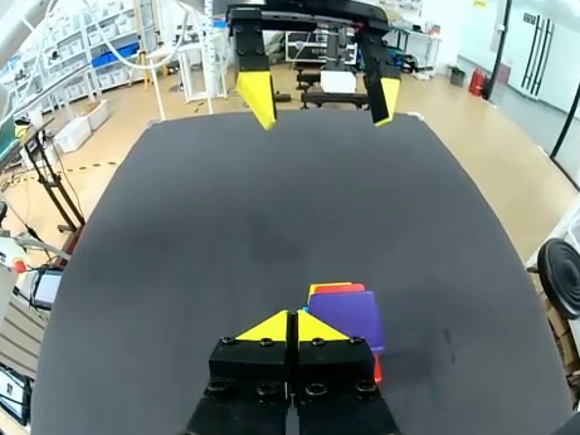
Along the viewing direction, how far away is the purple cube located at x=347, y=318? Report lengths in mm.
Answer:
134 millimeters.
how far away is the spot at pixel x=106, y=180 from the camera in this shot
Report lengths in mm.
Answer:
1676 millimeters.
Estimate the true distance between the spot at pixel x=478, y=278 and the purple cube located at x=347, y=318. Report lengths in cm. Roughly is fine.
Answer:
26 centimeters.
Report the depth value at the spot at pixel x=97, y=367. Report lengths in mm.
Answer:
200 millimeters.
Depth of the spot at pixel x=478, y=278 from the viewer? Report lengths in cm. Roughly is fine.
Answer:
28 centimeters.
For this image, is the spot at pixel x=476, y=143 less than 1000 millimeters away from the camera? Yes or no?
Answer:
No.
